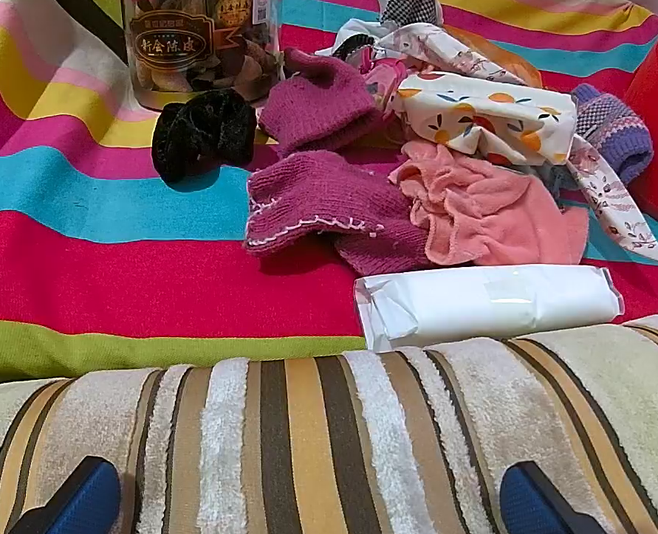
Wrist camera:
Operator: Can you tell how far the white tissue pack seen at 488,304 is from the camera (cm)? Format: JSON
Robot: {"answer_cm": 19.8}
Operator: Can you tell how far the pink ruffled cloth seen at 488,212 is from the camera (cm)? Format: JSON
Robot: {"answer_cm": 24.5}
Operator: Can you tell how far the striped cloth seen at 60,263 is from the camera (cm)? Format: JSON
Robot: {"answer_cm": 22.3}
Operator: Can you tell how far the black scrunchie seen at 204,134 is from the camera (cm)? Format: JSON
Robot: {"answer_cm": 27.9}
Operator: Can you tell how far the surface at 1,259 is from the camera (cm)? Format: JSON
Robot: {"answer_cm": 20.2}
